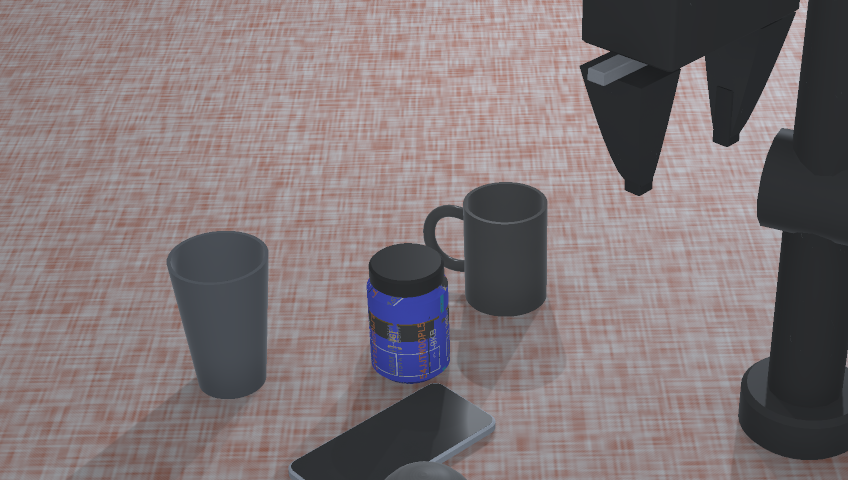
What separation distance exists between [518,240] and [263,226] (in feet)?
0.908

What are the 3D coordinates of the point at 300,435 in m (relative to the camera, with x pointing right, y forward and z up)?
(-0.090, 1.133, -0.142)

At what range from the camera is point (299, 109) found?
5.203ft

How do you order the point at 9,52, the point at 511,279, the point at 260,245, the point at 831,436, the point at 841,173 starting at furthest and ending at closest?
the point at 9,52
the point at 511,279
the point at 260,245
the point at 831,436
the point at 841,173

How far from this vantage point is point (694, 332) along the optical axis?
122.7cm

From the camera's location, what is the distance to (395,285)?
1.132 m

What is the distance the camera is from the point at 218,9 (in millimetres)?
1816

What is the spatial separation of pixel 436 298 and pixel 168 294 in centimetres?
27.1

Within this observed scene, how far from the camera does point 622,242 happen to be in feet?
4.414

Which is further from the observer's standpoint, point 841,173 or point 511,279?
point 511,279

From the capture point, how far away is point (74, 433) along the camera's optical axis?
114.4cm

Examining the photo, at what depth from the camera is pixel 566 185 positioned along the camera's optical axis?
143.4 centimetres

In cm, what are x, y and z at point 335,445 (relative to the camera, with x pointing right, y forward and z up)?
(-6.3, 110.9, -14.6)

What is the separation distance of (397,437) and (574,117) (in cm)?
53.6

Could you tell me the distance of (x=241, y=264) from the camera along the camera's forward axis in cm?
117.6

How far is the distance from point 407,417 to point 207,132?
0.520 meters

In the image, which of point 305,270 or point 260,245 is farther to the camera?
point 305,270
